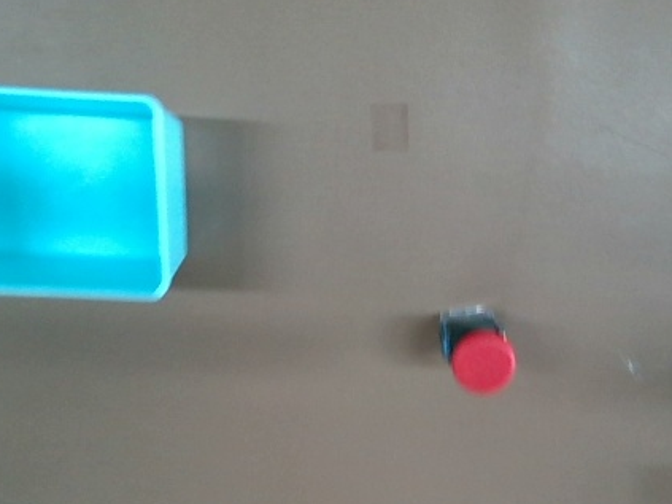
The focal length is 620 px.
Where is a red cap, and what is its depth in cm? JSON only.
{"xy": [485, 355], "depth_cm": 36.5}
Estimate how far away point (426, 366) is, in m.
0.446
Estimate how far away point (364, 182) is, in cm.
40.6
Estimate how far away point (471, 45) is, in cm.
38.6
